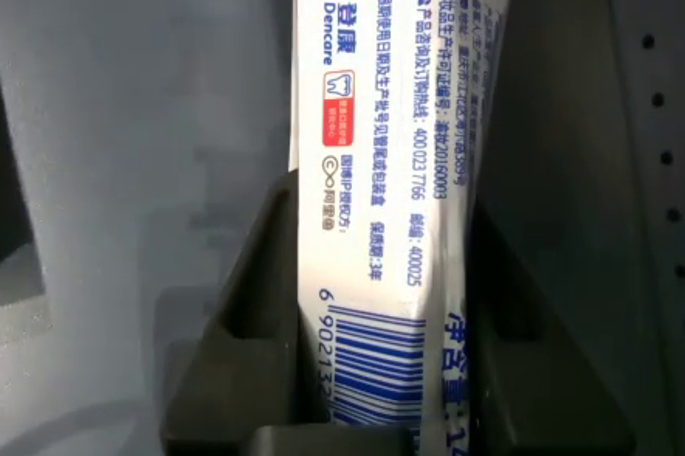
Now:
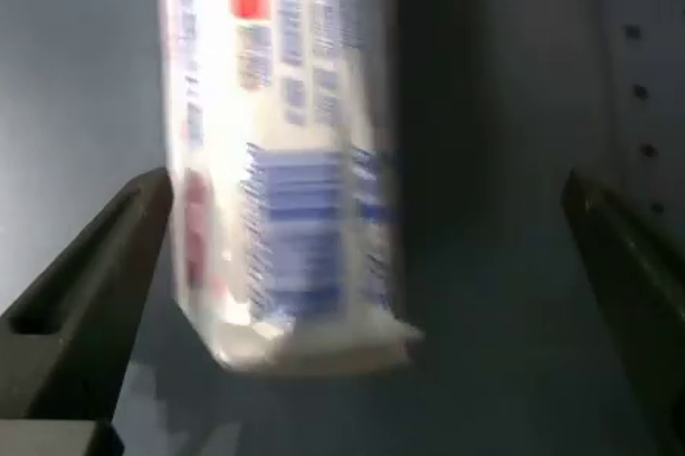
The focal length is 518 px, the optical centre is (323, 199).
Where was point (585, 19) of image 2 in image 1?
[619, 145]
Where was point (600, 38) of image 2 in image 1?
[634, 164]
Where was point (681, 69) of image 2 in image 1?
out of view
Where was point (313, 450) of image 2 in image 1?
out of view
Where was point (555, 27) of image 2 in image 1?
[590, 149]
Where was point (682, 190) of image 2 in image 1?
out of view
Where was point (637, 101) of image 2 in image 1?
[672, 229]
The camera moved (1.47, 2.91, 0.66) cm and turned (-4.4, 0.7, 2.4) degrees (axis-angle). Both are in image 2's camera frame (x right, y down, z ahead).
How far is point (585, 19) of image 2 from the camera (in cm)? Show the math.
Match in image 1: (619, 145)
Lens distortion: small
Without the rotation = (619, 145) rotated by (4.4, -0.7, -2.4) degrees = (611, 93)
Disparity in y = 93 - 19 = 74 px
Pixels from centre = 93 - 199 = -106 px
Depth = (focal length * move down - pixels from centre * move ahead) / disparity = (518 * 2.91 - (-106) * 0.66) / 74 = (1507.38 - (-69.96)) / 74 = 1577.34 / 74 = 21.3 cm
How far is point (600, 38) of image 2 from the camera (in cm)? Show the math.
Match in image 1: (634, 164)
Lens distortion: small
Without the rotation = (634, 164) rotated by (4.4, -0.7, -2.4) degrees = (626, 111)
Disparity in y = 111 - 38 = 73 px
Pixels from centre = 111 - 199 = -88 px
Depth = (focal length * move down - pixels from centre * move ahead) / disparity = (518 * 2.91 - (-88) * 0.66) / 73 = (1507.38 - (-58.08)) / 73 = 1565.46 / 73 = 21.4 cm
